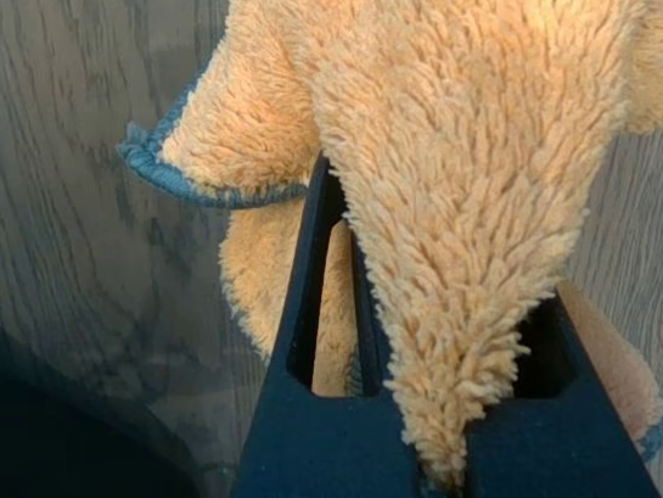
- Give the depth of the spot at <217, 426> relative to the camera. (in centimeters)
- Its depth is about 57.6 centimeters.
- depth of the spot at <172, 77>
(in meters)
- The camera is 0.455 meters from the spot at <172, 77>.
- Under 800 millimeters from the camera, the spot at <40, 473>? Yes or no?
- yes
